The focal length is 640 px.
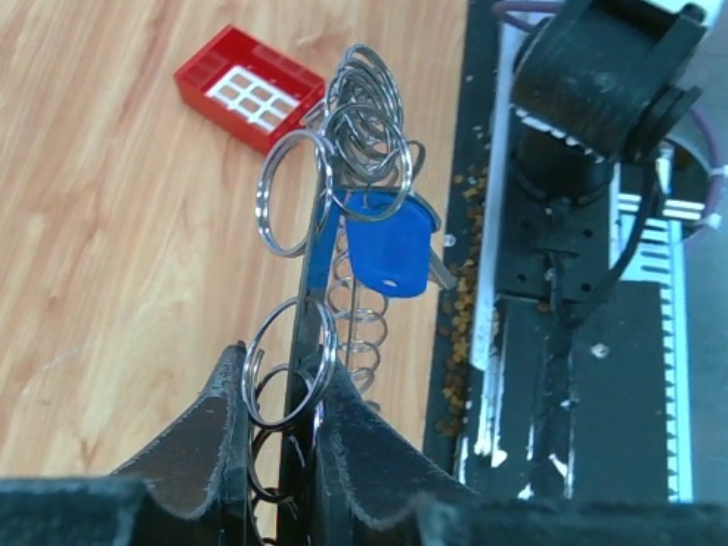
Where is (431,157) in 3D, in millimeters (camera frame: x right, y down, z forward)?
(48, -84, 477)

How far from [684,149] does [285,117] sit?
28.5cm

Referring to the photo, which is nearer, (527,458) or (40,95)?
(527,458)

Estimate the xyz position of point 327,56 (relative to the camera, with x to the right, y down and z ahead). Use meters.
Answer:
(-0.031, -0.174, 0.516)

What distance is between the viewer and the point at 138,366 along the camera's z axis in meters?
0.401

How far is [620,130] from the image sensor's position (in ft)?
1.118

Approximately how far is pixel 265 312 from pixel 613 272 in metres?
0.218

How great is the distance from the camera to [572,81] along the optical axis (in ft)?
1.124

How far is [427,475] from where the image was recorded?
79mm

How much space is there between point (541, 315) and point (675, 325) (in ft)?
0.269

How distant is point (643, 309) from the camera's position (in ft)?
1.396

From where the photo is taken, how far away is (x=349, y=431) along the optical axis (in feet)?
0.308

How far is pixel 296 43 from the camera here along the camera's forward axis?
0.521 m

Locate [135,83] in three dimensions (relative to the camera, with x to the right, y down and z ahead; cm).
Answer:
(-18.6, -15.4, 50.1)

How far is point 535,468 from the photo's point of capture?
0.384 m

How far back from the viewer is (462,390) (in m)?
0.410

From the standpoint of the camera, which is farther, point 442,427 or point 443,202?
point 443,202

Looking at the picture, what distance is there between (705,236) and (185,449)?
0.446 m

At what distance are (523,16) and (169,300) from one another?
0.342m

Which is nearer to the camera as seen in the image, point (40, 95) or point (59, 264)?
point (59, 264)

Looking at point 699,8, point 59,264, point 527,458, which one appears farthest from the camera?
point 59,264

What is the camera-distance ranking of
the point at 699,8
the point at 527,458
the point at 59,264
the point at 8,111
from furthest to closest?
the point at 8,111 > the point at 59,264 > the point at 527,458 > the point at 699,8

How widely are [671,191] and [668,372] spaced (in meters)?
0.131
